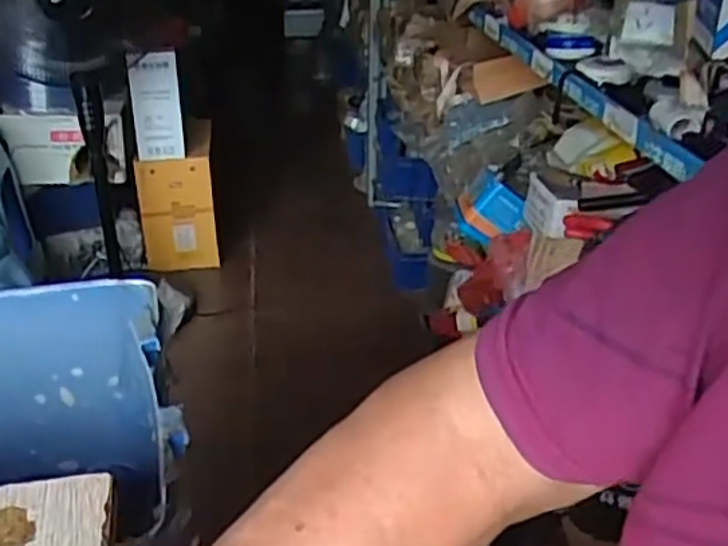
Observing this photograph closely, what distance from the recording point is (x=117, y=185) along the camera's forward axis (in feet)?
6.747

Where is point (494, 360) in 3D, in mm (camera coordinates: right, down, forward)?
(55, 37, 346)

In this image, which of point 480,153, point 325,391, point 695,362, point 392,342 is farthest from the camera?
point 392,342

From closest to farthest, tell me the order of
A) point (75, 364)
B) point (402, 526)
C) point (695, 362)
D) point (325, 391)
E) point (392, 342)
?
1. point (695, 362)
2. point (402, 526)
3. point (75, 364)
4. point (325, 391)
5. point (392, 342)

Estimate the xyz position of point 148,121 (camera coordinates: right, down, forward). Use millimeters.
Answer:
(-569, -398, 2053)

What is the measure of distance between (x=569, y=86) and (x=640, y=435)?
77.1cm

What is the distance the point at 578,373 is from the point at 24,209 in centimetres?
197.4

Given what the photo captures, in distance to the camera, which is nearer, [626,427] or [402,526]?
[626,427]

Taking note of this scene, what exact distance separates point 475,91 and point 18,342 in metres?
0.990

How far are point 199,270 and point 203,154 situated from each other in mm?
338

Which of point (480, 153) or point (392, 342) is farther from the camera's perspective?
point (392, 342)

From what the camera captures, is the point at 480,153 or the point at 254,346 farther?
the point at 254,346

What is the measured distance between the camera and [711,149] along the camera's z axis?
790 millimetres

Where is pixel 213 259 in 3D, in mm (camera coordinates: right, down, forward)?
(-452, -40, 2348)

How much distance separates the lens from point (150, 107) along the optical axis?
6.674 feet

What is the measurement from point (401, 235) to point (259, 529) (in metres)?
2.037

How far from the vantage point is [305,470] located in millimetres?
343

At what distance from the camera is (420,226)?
7.351 feet

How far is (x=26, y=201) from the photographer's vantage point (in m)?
2.010

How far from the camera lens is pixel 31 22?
1587mm

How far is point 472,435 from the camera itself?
1.119 feet

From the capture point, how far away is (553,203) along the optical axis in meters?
1.060

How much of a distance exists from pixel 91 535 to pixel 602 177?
0.797 metres
